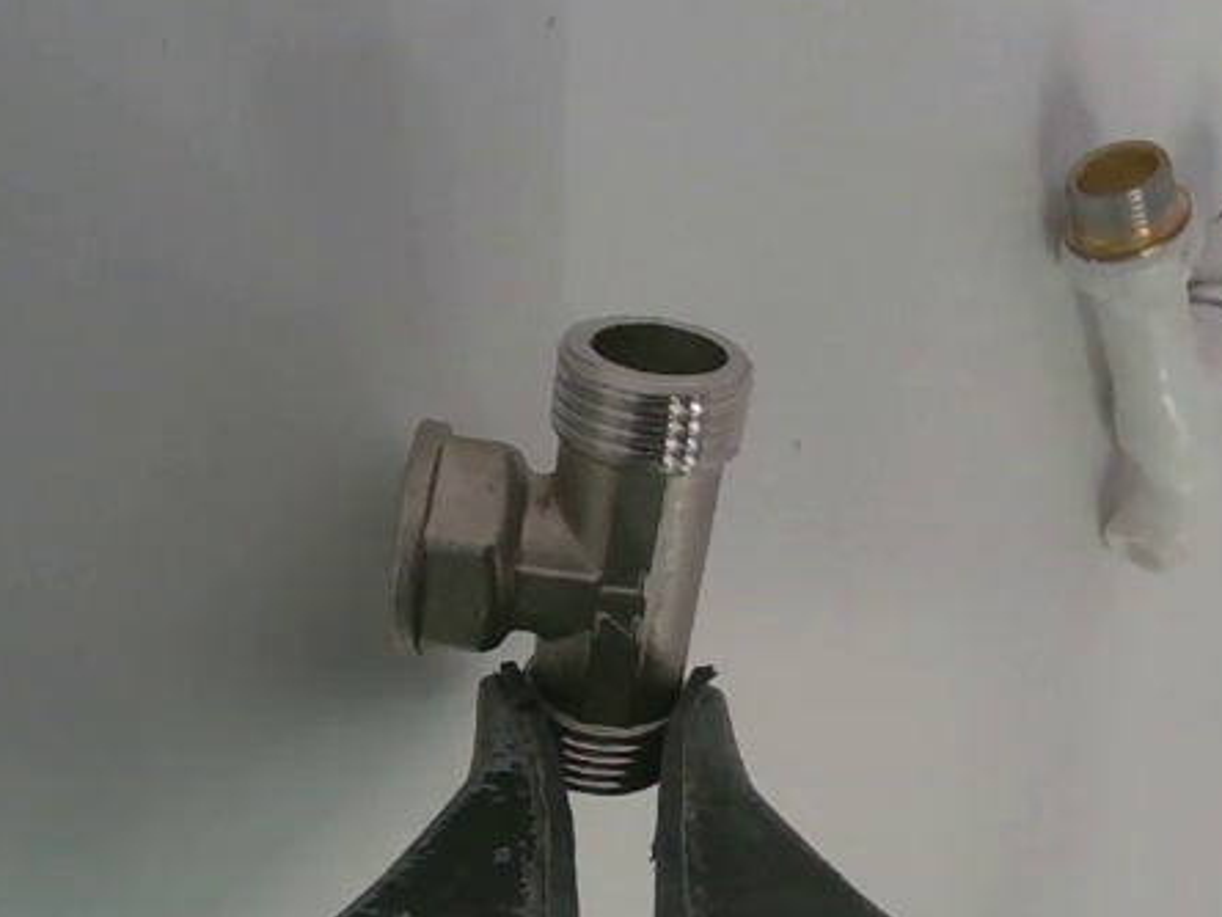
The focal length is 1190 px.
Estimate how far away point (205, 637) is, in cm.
12.5
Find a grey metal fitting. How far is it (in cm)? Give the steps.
Pixel: (554, 554)
Opposite edges: (404, 504), (701, 573)
Apparent span = √((701 − 404)² + (573 − 504)²) = 305 px
True span ≈ 3.2 cm
Depth = focal length × true span ÷ apparent span = 1190 × 3.2 ÷ 305 = 12.5 cm
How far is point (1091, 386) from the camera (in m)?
0.278
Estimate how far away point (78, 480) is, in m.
0.112
